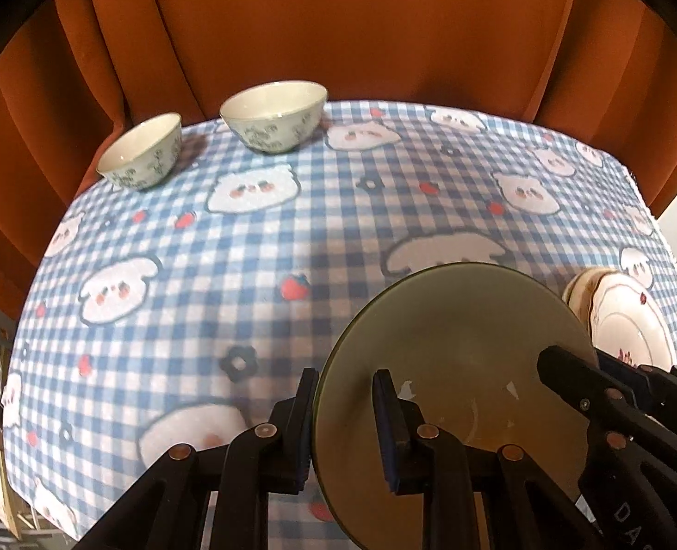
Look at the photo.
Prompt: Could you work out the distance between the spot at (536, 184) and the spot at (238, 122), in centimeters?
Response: Approximately 38.8 centimeters.

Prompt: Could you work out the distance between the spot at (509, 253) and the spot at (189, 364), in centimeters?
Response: Approximately 30.2 centimeters.

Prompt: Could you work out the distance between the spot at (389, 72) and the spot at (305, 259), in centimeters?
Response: Approximately 35.8 centimeters.

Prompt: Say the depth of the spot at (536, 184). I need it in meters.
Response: I'd say 0.317 meters.

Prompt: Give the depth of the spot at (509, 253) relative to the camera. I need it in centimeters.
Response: I'd say 24.5 centimeters.

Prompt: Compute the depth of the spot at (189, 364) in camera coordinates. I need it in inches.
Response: Approximately 7.5 inches.

